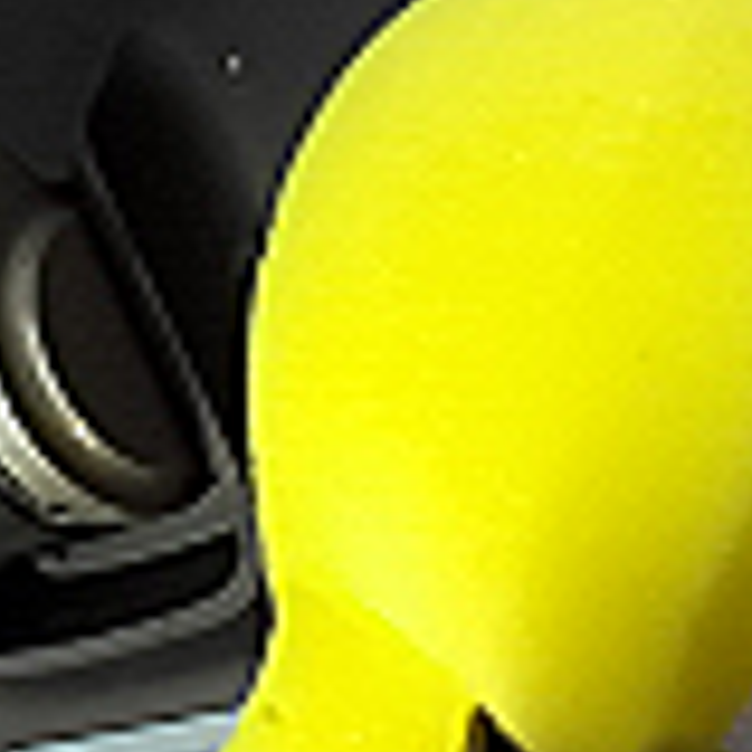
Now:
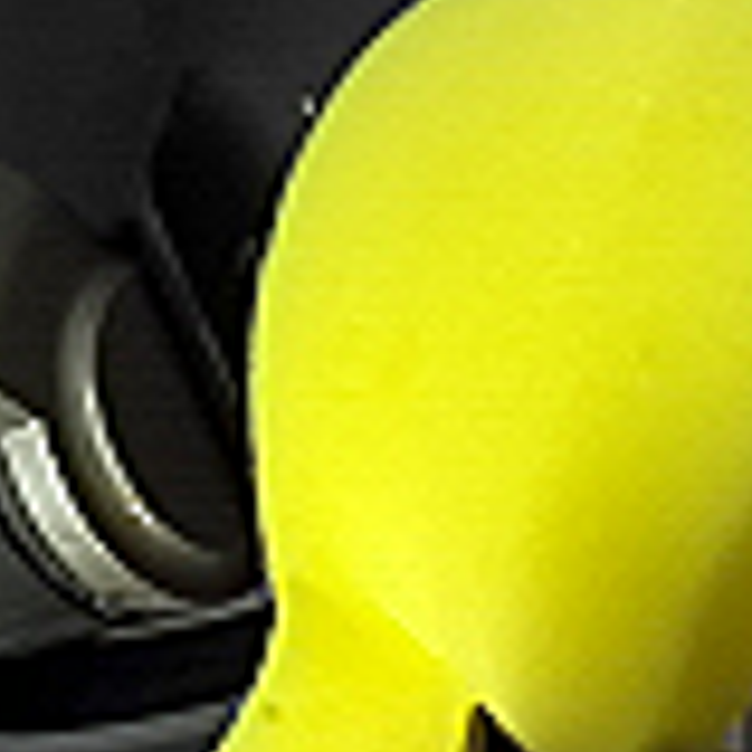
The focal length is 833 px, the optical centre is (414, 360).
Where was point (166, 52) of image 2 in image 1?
[108, 14]
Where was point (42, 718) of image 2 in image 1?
[5, 639]
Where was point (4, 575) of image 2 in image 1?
out of view
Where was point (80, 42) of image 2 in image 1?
[33, 7]
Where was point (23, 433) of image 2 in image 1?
out of view
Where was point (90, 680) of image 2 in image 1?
[50, 605]
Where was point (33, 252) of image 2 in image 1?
out of view
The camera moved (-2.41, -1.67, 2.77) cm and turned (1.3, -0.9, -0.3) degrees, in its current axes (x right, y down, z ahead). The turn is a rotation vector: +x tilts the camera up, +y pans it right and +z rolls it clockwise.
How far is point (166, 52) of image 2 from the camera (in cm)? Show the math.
Match in image 1: (108, 14)
Lens distortion: small
Corrected for the turn = (108, 14) rotated by (-1.3, 0.9, 0.3) degrees = (127, 36)
Shift in x = 127 - 166 = -39 px
Pixels from centre = 127 - 414 = -287 px
Depth = (focal length * move right - pixels from centre * move ahead) / shift = (833 * (-2.41) - (-287) * 2.77) / (-39) = (-2007.53 - (-794.99)) / (-39) = -1212.54 / (-39) = 31.1 cm
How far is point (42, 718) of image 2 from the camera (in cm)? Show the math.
Match in image 1: (5, 639)
Lens distortion: small
Corrected for the turn = (5, 639) rotated by (-1.3, 0.9, 0.3) degrees = (16, 656)
Shift in y = 656 - 718 = -62 px
Pixels from centre = 656 - 360 = 296 px
Depth = (focal length * move down - pixels from centre * move ahead) / shift = (833 * (-1.67) - 296 * 2.77) / (-62) = (-1391.11 - 819.92) / (-62) = -2211.03 / (-62) = 35.7 cm
